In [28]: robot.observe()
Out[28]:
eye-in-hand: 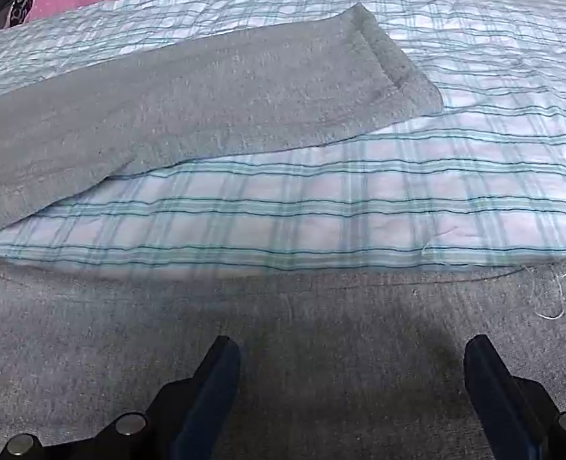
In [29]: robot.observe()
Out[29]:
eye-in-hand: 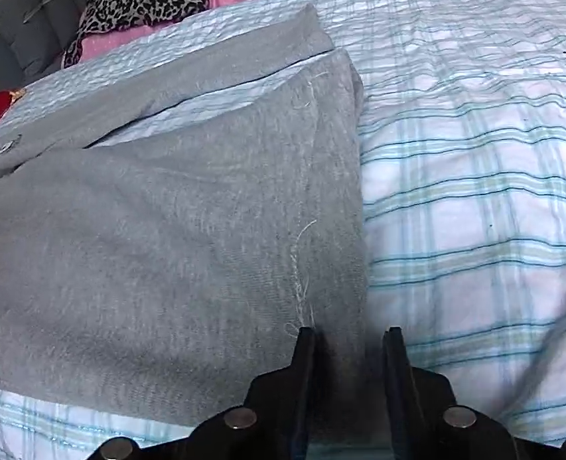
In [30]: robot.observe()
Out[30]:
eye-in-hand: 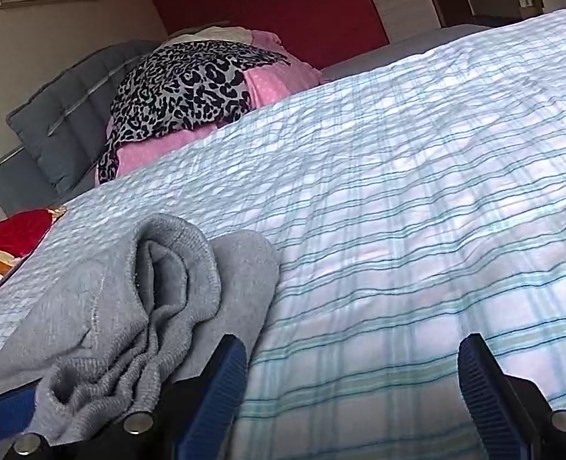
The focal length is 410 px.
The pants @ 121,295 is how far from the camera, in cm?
19.5
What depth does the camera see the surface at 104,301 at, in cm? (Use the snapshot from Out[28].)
16.7
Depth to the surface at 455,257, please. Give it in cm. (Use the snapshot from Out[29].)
14.1
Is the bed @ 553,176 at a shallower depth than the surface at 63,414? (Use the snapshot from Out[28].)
no
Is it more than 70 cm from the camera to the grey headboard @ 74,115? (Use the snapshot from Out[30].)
yes
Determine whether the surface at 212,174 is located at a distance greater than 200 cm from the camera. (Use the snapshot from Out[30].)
no
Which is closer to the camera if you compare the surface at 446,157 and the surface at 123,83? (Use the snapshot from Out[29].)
surface at 446,157
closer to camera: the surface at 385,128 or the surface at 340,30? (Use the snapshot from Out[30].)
surface at 385,128
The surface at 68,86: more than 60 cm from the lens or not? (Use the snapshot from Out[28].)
no
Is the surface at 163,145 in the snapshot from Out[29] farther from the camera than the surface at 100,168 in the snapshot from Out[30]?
no
